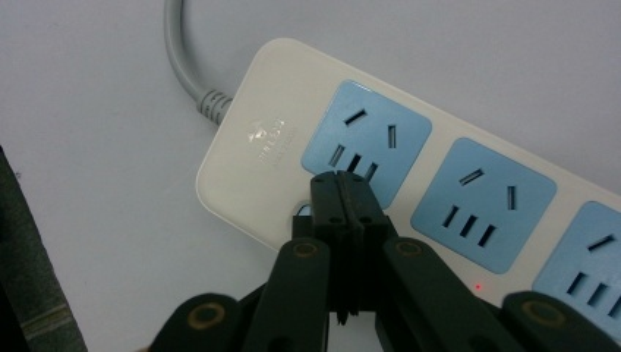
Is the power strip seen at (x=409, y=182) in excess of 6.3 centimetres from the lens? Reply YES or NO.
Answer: YES
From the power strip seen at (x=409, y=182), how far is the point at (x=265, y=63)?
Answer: ~6.6 centimetres
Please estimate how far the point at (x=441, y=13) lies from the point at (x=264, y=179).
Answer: That's roughly 10.2 centimetres.
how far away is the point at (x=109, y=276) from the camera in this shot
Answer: 16.0 centimetres, roughly.
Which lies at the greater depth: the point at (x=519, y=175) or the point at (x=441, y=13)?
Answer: The point at (x=441, y=13), by depth.
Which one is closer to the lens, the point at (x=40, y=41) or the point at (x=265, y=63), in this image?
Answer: The point at (x=265, y=63), it seems.
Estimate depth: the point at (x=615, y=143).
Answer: Maybe 12.3 centimetres.
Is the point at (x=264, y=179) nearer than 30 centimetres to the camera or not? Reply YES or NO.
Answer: YES
